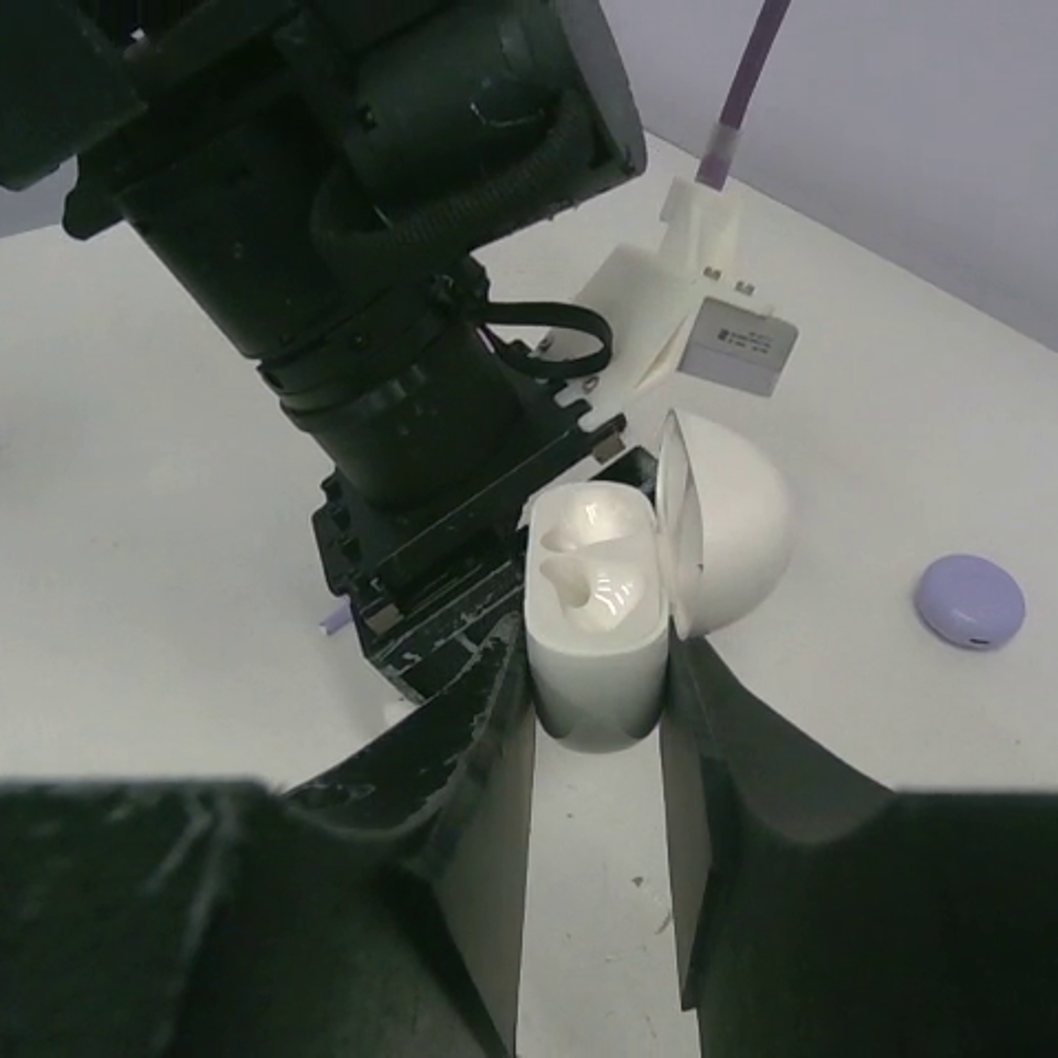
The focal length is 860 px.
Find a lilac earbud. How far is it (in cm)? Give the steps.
Position in the image: (970, 600)
Edges: (925, 572), (1015, 632)
Size in the image = sqrt((1015 - 925)**2 + (632 - 572)**2) = 108 px
Real size ~ 4.8 cm
Distance = focal length * real size / size in the image = 860 * 4.8 / 108 = 38.2 cm
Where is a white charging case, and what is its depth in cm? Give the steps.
Position in the image: (618, 567)
Edges: (535, 682), (745, 439)
Size in the image = sqrt((745 - 535)**2 + (682 - 439)**2) = 321 px
Real size ~ 4.6 cm
Distance = focal length * real size / size in the image = 860 * 4.6 / 321 = 12.3 cm
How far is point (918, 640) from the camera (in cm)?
40.1
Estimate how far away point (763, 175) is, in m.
0.735
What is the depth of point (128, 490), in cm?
42.4
